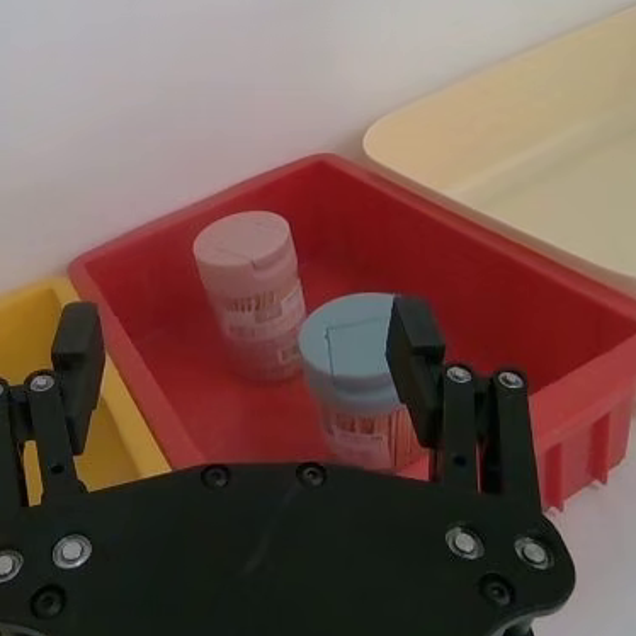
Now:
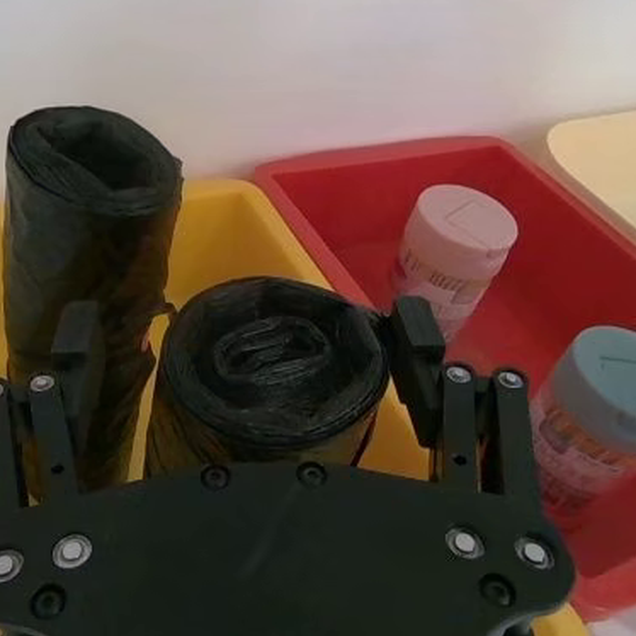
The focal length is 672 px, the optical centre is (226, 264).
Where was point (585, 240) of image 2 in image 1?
[401, 218]
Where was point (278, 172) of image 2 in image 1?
[90, 258]
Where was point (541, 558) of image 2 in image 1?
on the gripper
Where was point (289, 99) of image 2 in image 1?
[65, 194]
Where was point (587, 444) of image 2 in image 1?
[337, 418]
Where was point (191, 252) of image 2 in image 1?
[32, 354]
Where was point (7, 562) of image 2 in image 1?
on the gripper
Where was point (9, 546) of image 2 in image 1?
on the gripper
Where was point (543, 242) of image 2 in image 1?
[379, 234]
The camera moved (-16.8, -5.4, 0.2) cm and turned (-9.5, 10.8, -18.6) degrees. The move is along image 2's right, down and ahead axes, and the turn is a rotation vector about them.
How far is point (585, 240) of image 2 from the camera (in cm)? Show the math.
In image 1: (401, 218)
Lens distortion: small
With the camera's turn undone = (401, 218) rotated by (9.5, -10.8, 18.6) degrees = (298, 147)
Shift in x = 298 − 585 = -287 px
Pixels from centre = 298 − 226 = 72 px
Depth = (focal length × move right − pixels from centre × move ahead) ÷ shift = (672 × (-16.8) − 72 × 0.2) ÷ (-287) = (-11289.6 − 14.4) ÷ (-287) = -11304 ÷ (-287) = 39.4 cm
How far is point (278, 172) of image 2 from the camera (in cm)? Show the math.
In image 1: (90, 258)
Lens distortion: small
With the camera's turn undone = (90, 258) rotated by (9.5, -10.8, 18.6) degrees = (-22, 75)
Shift in x = -22 − 278 = -300 px
Pixels from centre = -22 − 226 = -248 px
Depth = (focal length × move right − pixels from centre × move ahead) ÷ shift = (672 × (-16.8) − (-248) × 0.2) ÷ (-300) = (-11289.6 − (-49.6)) ÷ (-300) = -11240 ÷ (-300) = 37.5 cm
